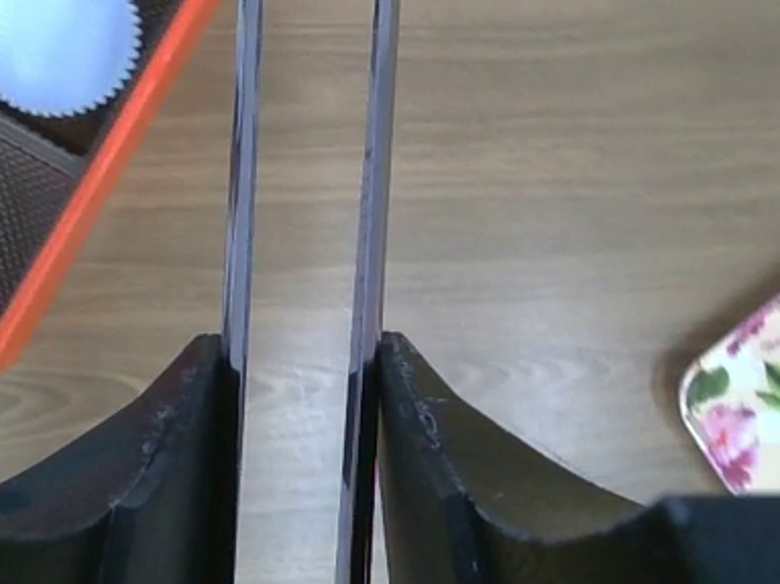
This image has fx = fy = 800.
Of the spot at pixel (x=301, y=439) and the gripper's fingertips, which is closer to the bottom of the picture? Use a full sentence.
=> The spot at pixel (x=301, y=439) is closer to the bottom edge than the gripper's fingertips.
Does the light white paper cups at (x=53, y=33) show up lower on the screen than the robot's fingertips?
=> No.
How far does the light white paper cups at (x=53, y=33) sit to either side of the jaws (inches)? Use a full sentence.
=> Measured left/right from the fingertips, the light white paper cups at (x=53, y=33) sits 4.1in to the left.
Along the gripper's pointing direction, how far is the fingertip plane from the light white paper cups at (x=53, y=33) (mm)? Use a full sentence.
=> Along where the gripper points, the separation between its tips and the light white paper cups at (x=53, y=33) is 204mm.
